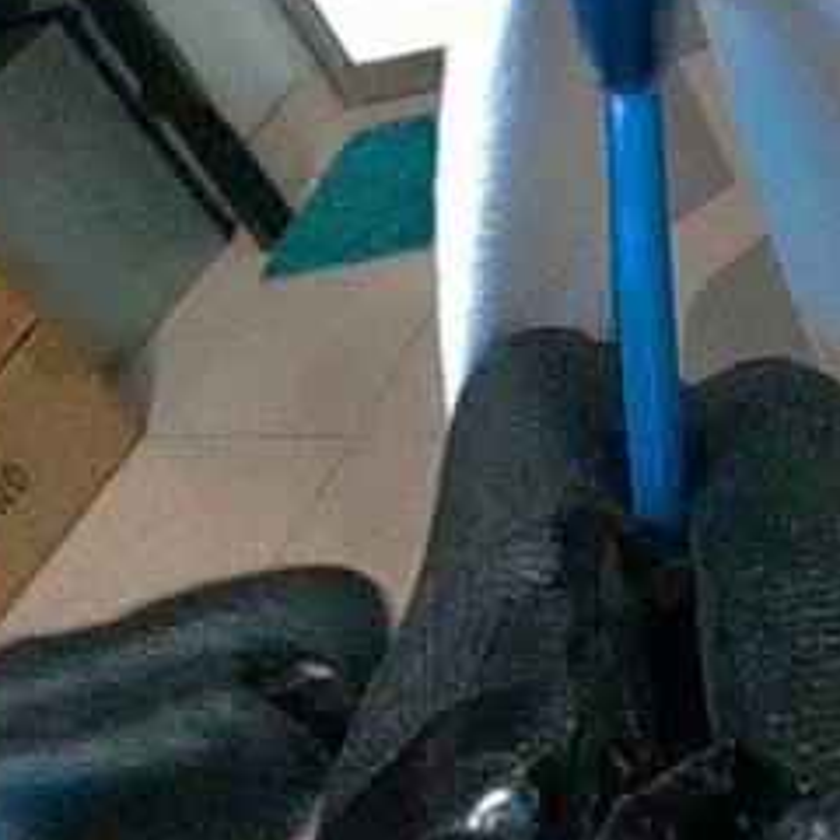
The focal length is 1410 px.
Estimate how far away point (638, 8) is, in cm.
7.6
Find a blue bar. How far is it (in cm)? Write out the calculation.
Location: (631, 110)
Endpoints: (630, 94), (662, 537)
Size in the image = sqrt((662 - 630)**2 + (537 - 94)**2) = 444 px
True size ~ 2.5 cm
Distance = focal length * true size / size in the image = 1410 * 2.5 / 444 = 7.9 cm
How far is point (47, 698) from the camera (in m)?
0.137
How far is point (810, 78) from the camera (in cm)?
11.4
